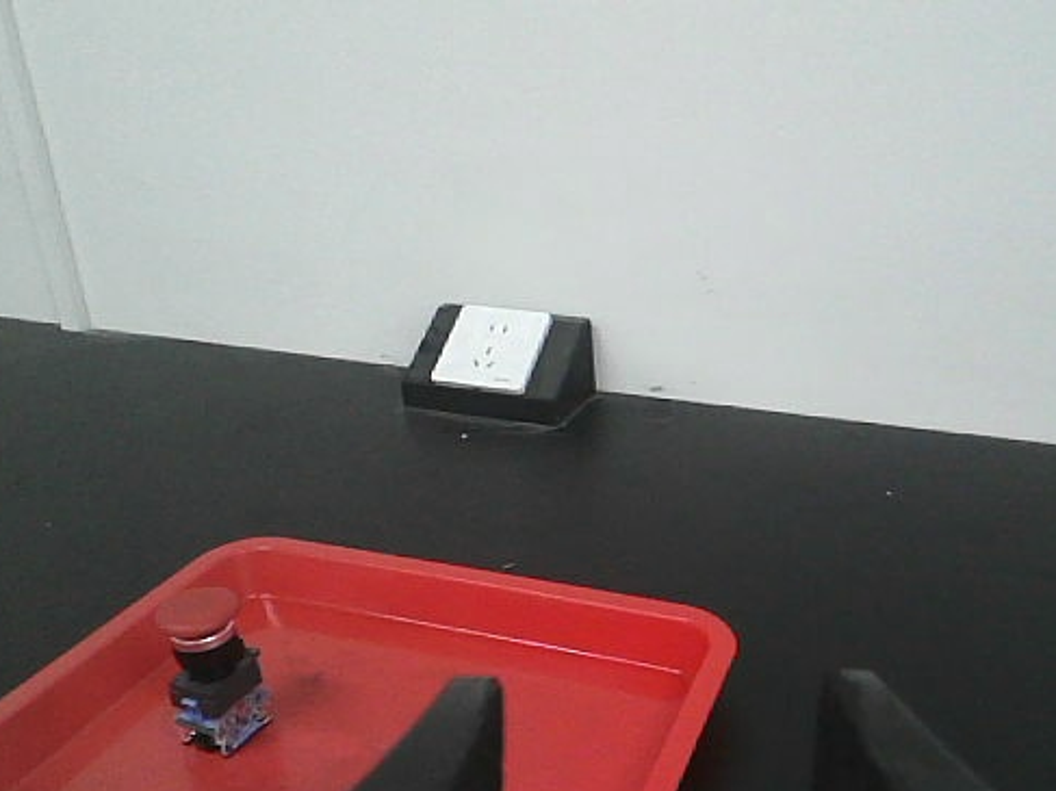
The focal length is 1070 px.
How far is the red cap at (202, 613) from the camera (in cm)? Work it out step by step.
Actual size ~ 3.8 cm
Edges: (157, 613), (237, 613)
Size in pixels = 237 - 157 = 80 px
Depth = focal length * actual size / size in pixels = 1070 * 3.8 / 80 = 50.8 cm
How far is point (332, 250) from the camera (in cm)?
100.1
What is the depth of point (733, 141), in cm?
83.8
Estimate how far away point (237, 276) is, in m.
1.05
